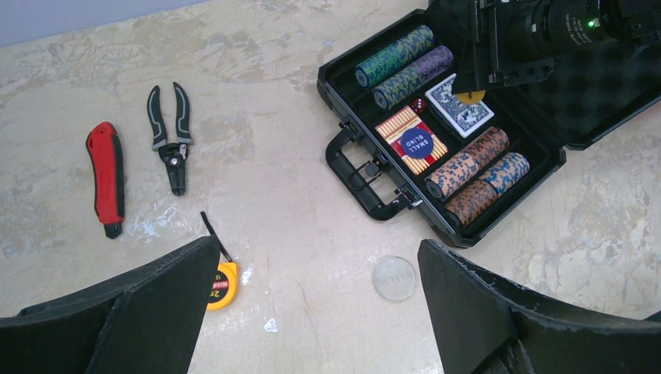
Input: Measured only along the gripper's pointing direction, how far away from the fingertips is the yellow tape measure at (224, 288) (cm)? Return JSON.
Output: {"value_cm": 10.4}
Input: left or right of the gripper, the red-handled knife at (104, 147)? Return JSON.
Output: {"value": "left"}
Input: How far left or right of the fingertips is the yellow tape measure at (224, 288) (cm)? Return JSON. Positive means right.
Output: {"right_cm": -13.0}
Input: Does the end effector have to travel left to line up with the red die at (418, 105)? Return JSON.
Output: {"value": false}
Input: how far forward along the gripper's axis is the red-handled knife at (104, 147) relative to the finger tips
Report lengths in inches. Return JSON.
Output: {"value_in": 10.4}
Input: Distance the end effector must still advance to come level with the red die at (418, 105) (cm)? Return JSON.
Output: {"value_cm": 35.0}
